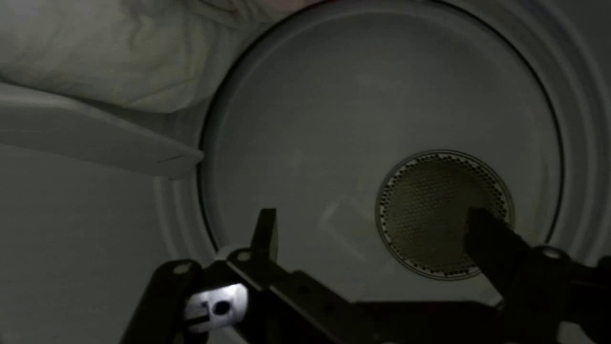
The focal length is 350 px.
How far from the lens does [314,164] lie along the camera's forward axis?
0.629 meters

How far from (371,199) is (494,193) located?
0.197m

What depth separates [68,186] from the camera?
430 mm

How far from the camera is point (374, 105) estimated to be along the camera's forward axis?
1.934 feet

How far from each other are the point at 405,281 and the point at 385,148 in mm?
236

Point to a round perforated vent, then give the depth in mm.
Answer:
(439, 215), 591 mm

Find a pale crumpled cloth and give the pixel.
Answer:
(119, 57)

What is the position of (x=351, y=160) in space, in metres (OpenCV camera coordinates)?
(0.077, -0.023, 0.620)

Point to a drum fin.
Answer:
[95,129]

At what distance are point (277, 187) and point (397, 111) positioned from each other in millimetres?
249

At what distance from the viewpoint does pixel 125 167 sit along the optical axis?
0.493 meters

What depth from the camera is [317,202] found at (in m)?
0.637

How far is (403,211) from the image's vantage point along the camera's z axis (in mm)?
607

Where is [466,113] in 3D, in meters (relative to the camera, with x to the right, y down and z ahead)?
(0.254, -0.096, 0.563)

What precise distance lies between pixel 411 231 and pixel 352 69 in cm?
29.3

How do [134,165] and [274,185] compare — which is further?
[274,185]

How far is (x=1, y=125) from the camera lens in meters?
0.337

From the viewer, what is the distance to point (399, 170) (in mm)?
604
